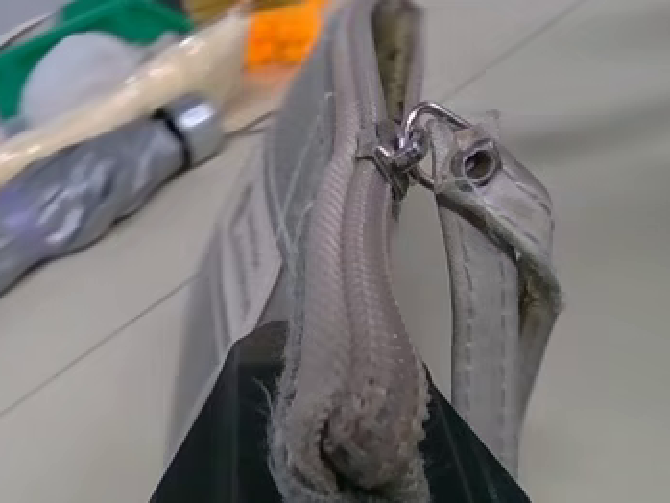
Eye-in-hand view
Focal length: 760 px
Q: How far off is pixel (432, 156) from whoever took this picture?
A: 9.7 centimeters
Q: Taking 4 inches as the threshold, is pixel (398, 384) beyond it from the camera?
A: Nope
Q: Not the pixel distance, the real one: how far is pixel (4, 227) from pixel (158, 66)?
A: 13.1 centimeters
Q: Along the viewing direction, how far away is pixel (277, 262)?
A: 12.2 centimeters
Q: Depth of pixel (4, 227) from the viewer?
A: 34.7 centimeters
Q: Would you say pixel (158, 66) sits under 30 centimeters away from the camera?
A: Nope
